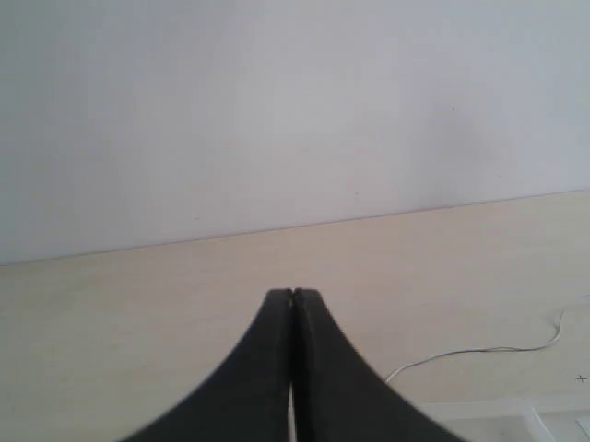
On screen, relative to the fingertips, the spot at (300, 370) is lower.
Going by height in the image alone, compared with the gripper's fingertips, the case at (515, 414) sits lower.
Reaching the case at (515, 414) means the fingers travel 6.8 inches right, 8.3 inches down and 6.9 inches forward.
